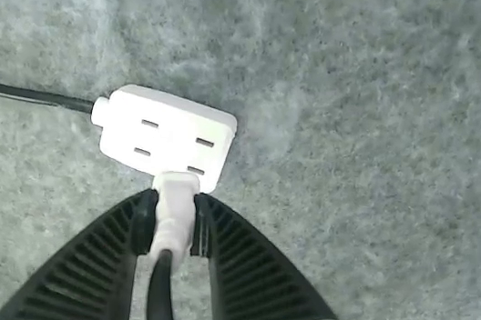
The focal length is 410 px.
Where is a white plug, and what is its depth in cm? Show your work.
Position in the image: (175, 200)
Edges: (156, 222), (194, 224)
Apparent size = √((194 − 156)² + (224 − 222)²) = 38 px
Actual size ≈ 1.1 cm
Distance = focal length × actual size ÷ apparent size = 410 × 1.1 ÷ 38 = 11.9 cm
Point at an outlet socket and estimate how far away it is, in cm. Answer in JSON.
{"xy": [166, 136], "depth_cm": 15.6}
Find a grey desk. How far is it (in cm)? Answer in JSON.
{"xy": [358, 58], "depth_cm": 16.3}
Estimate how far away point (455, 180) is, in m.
0.174
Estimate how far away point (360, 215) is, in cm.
18.2
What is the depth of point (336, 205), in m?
0.181
